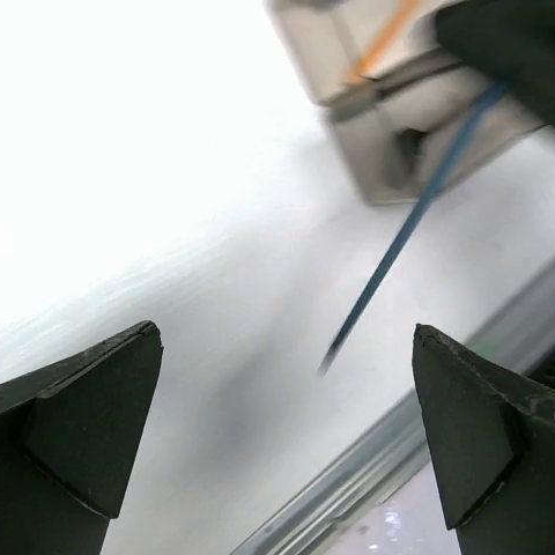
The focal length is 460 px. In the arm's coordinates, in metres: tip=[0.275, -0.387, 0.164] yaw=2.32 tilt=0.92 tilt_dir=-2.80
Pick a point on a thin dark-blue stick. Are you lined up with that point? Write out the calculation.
Thin dark-blue stick: at (496, 91)
Where the gripper would land if lowered straight down: (183, 294)
Gap right in the image ≈ 0.087 m
Gap up in the image ≈ 0.089 m
Image right, in the arm's axes = (cos(yaw), sin(yaw)) = (cos(2.32), sin(2.32)) = (-0.681, 0.732)
Image up, in the arm's axes = (-sin(yaw), cos(yaw)) = (-0.732, -0.681)
Move = gap right × image right + gap up × image up = 0.087 × (-0.681, 0.732) + 0.089 × (-0.732, -0.681) = (-0.124, 0.003) m
New position = tip + move = (0.275, -0.387) + (-0.124, 0.003) = (0.151, -0.384) m
Length of the move = √((-0.124)² + 0.003²) = 0.124 m
Lined up (within 0.02 m)? 0.124 ≥ 0.02, so no
